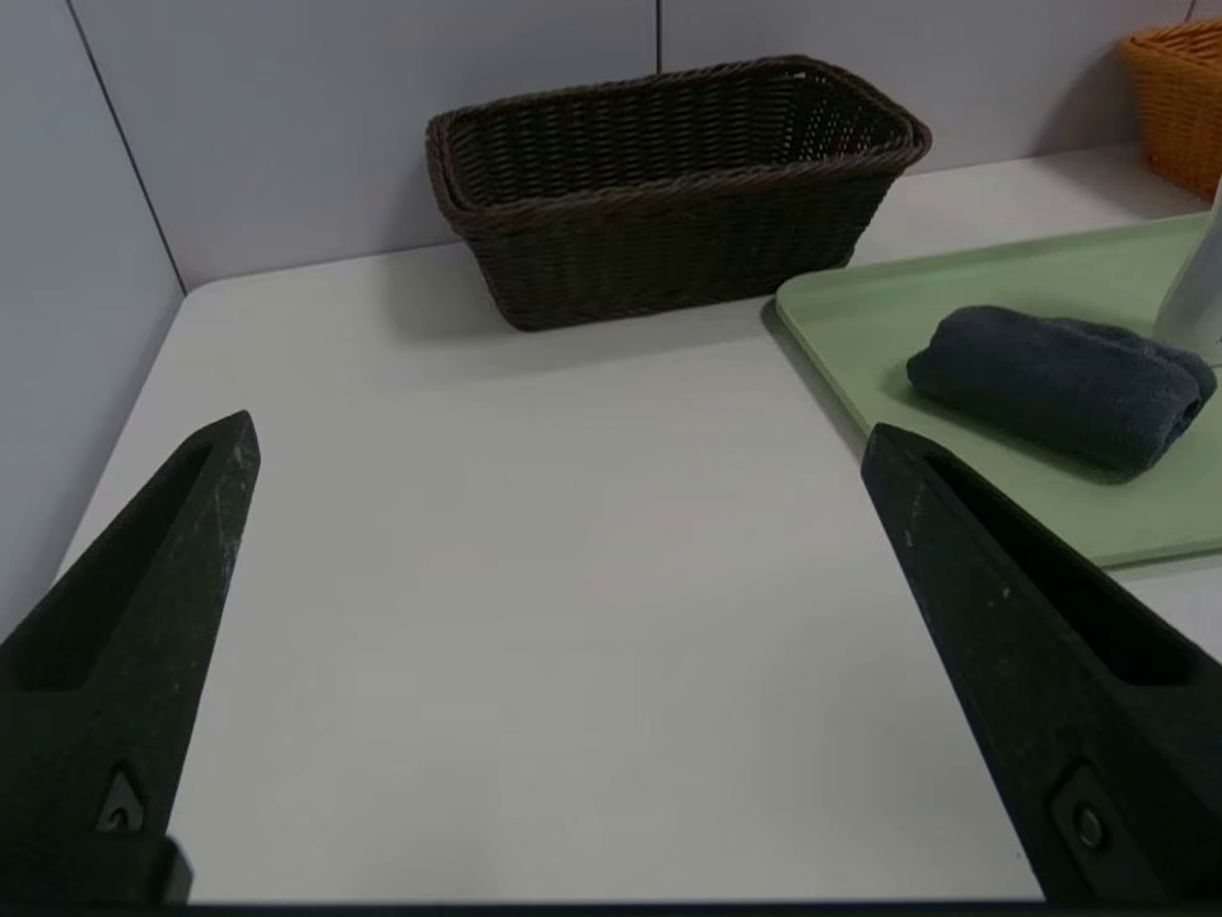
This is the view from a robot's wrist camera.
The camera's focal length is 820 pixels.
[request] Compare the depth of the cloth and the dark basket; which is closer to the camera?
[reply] the cloth
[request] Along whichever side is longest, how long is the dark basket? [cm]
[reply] 28.0 cm
